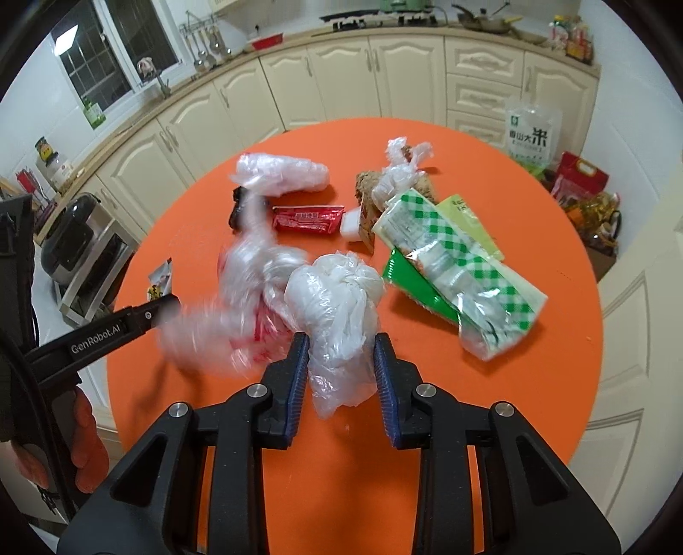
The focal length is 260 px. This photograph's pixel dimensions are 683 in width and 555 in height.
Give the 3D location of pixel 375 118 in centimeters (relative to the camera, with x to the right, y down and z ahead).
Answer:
(6.0, -25.7, 37.8)

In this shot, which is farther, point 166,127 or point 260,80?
point 260,80

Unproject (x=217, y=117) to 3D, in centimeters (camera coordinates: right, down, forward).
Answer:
(-78.9, -101.8, 135.6)

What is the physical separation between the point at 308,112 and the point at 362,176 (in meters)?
1.80

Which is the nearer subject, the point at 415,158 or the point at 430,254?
the point at 430,254

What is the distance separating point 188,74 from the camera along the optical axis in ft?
4.53

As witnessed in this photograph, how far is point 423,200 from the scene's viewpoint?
0.642 feet

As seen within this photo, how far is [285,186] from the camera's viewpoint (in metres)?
0.26

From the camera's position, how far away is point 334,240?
9.64 inches

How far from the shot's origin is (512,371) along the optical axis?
0.15 metres

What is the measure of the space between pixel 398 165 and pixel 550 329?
21.0 cm

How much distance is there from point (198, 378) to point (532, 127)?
5.057 ft

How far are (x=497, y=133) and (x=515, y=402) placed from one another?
1.54m

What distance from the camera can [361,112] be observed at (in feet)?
4.92

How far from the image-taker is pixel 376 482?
129 millimetres

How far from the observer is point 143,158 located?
1045 millimetres

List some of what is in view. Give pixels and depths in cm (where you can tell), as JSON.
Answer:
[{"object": "blurred printed bag", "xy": [231, 308]}, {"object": "crumpled white plastic bag", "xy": [337, 299], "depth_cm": 11.0}, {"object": "red wrapper", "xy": [308, 218], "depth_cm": 25.7}, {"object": "green wrapper", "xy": [413, 281], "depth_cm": 18.0}, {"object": "snack packet", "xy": [161, 279]}, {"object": "long clear bag", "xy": [278, 172]}]

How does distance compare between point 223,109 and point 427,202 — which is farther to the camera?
point 223,109
